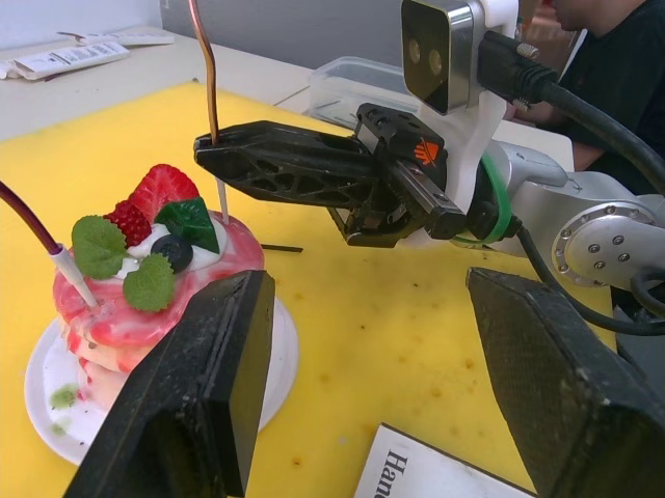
Input: am i right that pixel (429, 188) is further from camera than pixel (444, 430)
True or false?
Output: False.
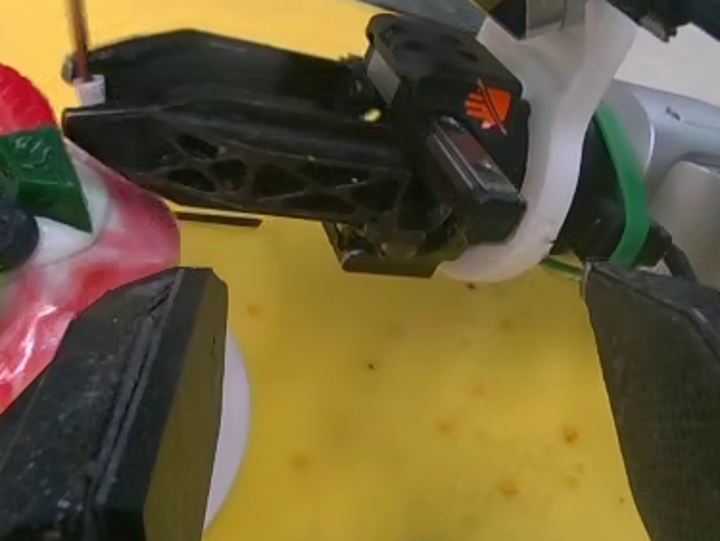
Input: am i right that pixel (707, 482) is further from camera than pixel (619, 12)
True or false?
Output: False.
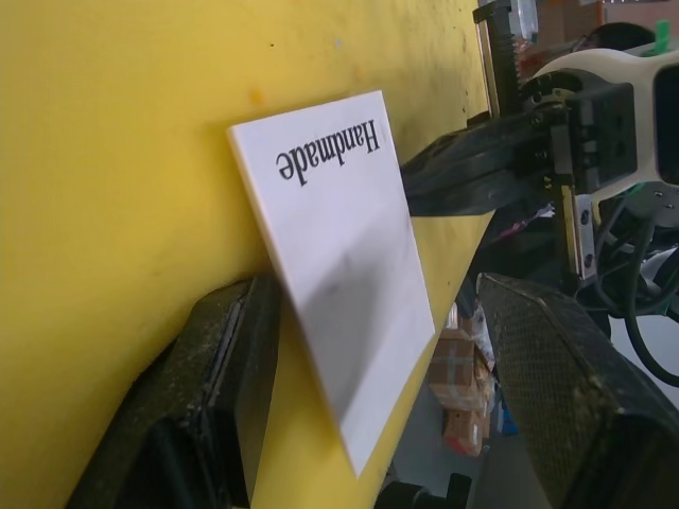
Input: am i right that pixel (404, 308) is further from camera than pixel (504, 81)
True or false?
Output: False.
